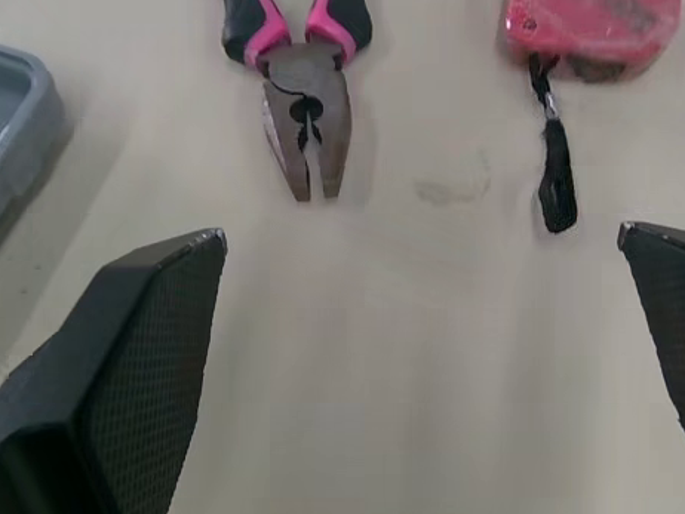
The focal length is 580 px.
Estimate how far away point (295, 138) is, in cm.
18.5
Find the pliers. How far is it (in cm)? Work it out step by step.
Pixel: (303, 86)
Edges: (221, 36), (370, 24)
Size in the image = √((370 − 221)² + (36 − 24)²) = 149 px
Physical size ≈ 5.4 cm
Distance = focal length × physical size ÷ size in the image = 580 × 5.4 ÷ 149 = 21.0 cm
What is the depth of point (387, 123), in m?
0.202
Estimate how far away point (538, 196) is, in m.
0.187
